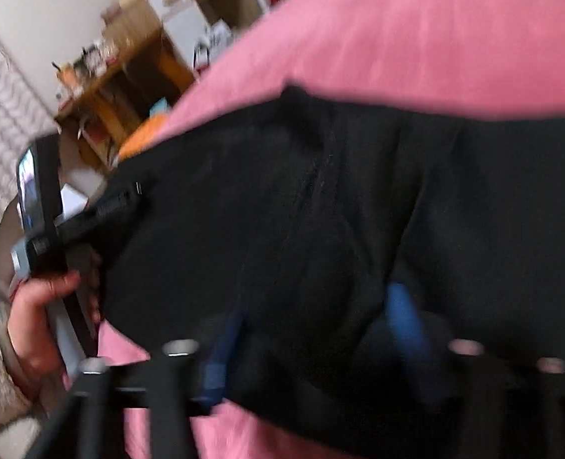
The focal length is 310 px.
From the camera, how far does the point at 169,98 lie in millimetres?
1386

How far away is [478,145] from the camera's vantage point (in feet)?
0.534

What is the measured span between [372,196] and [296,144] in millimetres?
90

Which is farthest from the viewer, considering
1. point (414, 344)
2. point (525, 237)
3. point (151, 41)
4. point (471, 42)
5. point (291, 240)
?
point (151, 41)

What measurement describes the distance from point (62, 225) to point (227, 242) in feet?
0.475

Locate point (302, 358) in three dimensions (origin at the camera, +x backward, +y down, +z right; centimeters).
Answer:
(-14.6, 6.5, 0.9)

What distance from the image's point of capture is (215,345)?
8.5cm

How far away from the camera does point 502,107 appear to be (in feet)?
0.581

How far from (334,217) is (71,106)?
4.231ft

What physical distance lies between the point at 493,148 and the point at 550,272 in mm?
88

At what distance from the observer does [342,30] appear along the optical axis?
1.182 ft

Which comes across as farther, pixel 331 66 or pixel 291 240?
pixel 331 66

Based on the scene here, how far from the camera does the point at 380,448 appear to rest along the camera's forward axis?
111 millimetres

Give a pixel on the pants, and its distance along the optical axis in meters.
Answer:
(496, 229), 0.135 meters

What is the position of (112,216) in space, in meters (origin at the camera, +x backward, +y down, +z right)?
(-0.238, -0.009, -0.149)

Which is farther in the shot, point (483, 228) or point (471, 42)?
point (471, 42)

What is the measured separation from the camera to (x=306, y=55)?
1.166ft

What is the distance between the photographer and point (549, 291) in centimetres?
10.6
